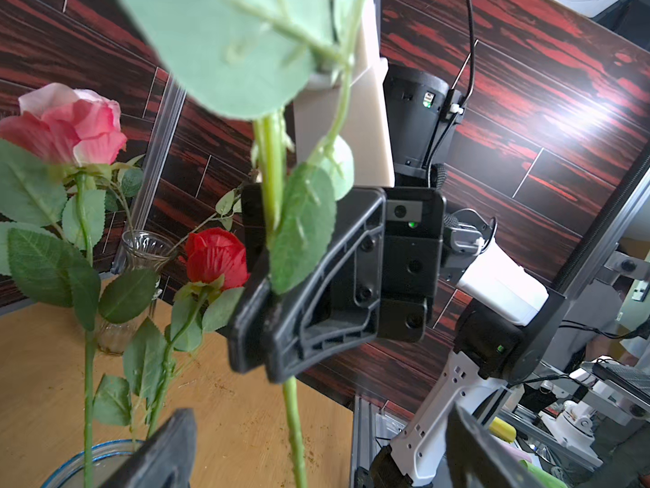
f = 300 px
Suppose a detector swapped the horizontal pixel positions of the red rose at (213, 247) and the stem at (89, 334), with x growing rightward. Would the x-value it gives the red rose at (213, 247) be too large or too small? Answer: too small
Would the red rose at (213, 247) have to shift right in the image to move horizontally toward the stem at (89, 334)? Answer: no
